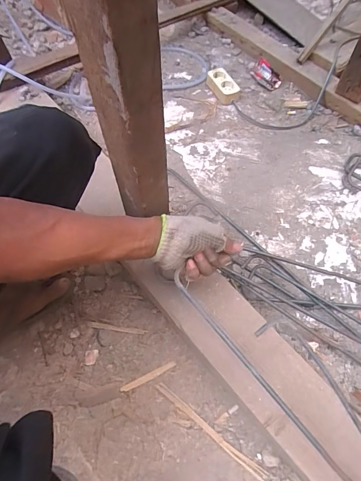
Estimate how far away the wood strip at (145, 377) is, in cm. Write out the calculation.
Endpoints: (120, 392), (175, 363)
Real span ≈ 10.5 cm
Span in pixels = √((175 − 120)² + (392 − 363)²) = 62 px
Focal length ≈ 320 px
Depth = focal length × real span / span in pixels = 320 × 10.5 / 62 = 54.2 cm
